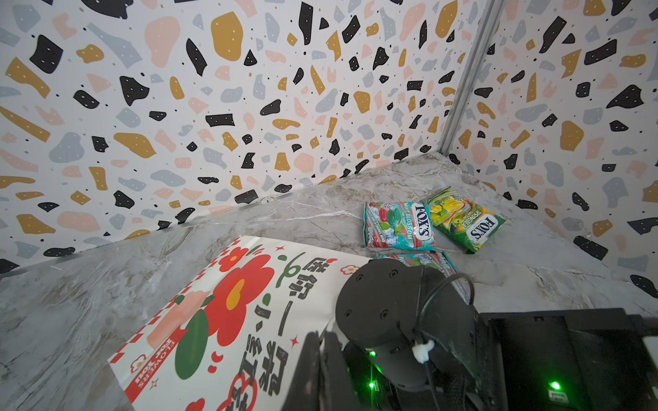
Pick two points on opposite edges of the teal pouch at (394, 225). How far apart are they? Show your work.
Actual span ≈ 14.2 cm
Endpoints: (363, 224), (431, 227)
Apparent span = √((431 - 363)² + (227 - 224)²) = 68 px
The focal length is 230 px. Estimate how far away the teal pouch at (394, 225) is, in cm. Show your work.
Depth = focal length × actual span / apparent span = 230 × 14.2 / 68 = 48.0 cm
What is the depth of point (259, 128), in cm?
52.1
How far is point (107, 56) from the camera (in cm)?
35.6
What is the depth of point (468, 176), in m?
0.668
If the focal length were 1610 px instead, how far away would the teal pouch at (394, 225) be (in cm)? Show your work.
Depth = focal length × actual span / apparent span = 1610 × 14.2 / 68 = 336.2 cm
